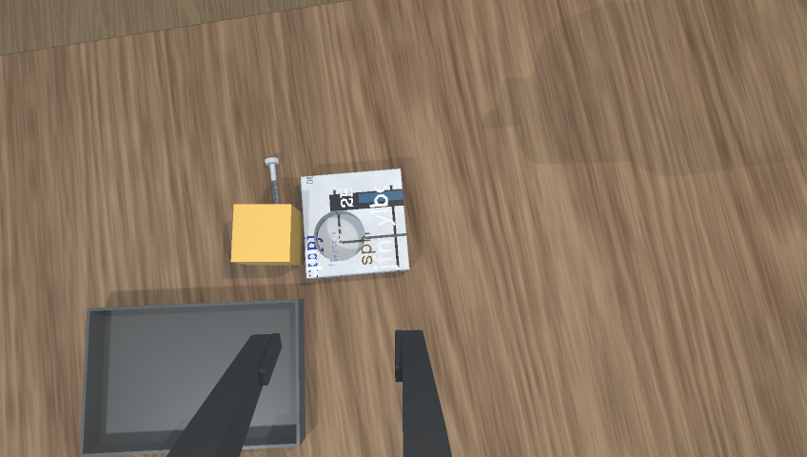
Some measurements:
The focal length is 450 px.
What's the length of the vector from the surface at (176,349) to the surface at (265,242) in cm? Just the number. 10.5
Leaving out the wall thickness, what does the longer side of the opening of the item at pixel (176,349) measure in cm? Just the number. 13.6
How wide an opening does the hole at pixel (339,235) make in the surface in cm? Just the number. 3.5
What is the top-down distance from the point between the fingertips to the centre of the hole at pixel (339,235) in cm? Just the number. 5.6
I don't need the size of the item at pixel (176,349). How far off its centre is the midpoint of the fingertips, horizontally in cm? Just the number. 12.2
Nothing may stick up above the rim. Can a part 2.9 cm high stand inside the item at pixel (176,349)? No
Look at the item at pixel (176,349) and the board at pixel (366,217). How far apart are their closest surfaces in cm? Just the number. 1.5
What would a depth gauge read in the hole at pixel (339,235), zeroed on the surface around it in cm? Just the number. 1.5
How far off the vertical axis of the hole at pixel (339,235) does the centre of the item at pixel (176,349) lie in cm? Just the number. 13.2
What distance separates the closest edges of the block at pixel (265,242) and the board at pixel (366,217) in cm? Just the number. 0.3
